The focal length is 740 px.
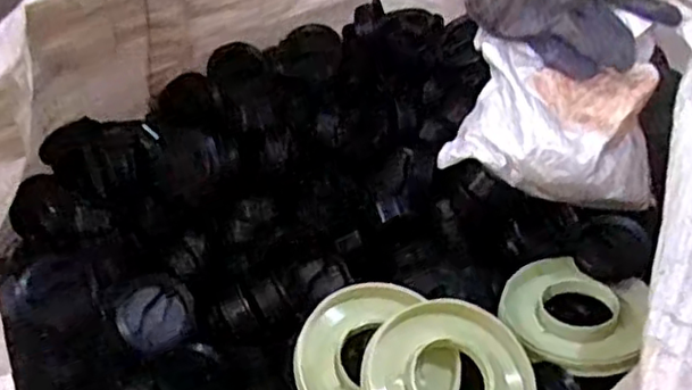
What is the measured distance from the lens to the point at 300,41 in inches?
32.19

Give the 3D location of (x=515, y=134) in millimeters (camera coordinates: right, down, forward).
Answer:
(150, -53, 671)

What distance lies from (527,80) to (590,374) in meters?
0.27

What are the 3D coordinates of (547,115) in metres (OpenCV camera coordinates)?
(0.178, -0.070, 0.671)

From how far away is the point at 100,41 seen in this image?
25.82 inches

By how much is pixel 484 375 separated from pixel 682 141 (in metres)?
0.24

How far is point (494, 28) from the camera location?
0.72 m

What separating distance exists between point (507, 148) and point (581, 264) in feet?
0.42

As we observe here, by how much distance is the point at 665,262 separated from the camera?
51.3 centimetres

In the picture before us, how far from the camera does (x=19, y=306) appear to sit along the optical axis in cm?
62.6

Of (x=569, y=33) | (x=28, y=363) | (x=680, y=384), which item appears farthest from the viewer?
(x=569, y=33)

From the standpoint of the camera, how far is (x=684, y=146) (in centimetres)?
58.8

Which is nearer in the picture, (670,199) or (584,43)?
(670,199)

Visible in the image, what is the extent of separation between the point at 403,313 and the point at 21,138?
0.34 metres

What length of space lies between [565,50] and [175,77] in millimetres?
392

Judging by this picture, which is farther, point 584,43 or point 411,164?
point 411,164

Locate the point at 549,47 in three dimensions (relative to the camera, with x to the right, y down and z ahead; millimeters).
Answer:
(188, -136, 702)

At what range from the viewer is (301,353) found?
594mm

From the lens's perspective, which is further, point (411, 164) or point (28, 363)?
point (411, 164)

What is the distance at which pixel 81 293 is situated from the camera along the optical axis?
0.64 m

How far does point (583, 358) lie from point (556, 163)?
0.549ft

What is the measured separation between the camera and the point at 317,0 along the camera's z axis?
770 mm

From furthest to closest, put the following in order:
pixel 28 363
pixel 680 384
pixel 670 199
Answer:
pixel 28 363, pixel 670 199, pixel 680 384
